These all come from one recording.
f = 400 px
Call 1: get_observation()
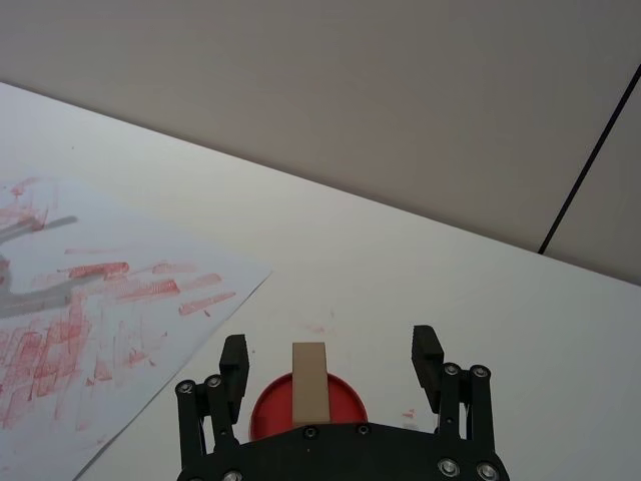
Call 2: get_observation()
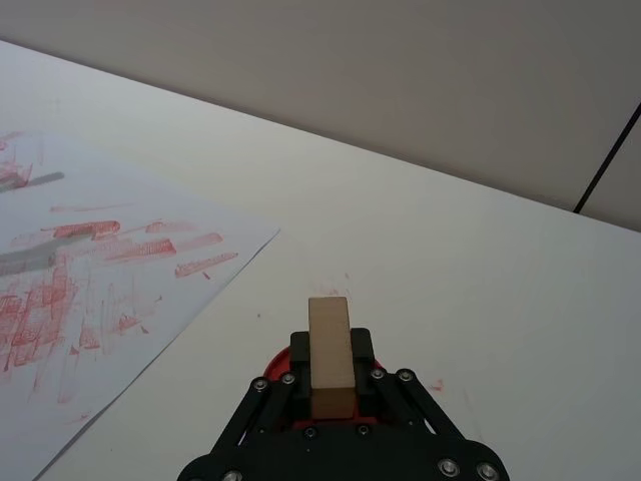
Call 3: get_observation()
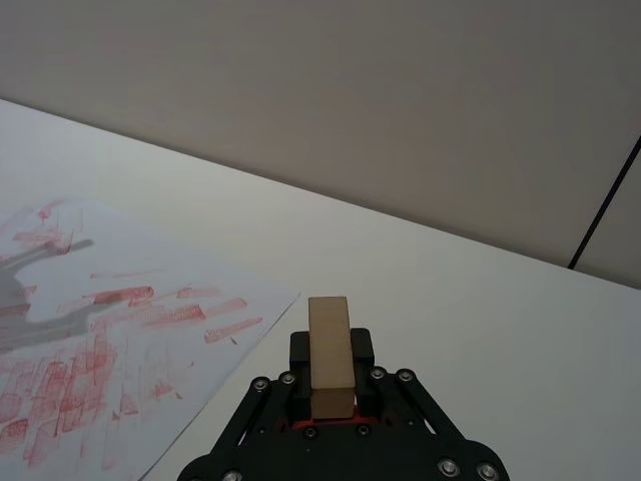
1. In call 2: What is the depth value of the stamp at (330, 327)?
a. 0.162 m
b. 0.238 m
a
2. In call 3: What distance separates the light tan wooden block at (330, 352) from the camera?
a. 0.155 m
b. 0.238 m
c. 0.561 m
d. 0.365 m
a
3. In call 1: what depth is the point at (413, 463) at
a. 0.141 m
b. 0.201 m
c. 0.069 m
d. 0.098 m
d
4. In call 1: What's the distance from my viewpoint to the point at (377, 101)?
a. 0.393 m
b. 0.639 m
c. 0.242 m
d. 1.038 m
a
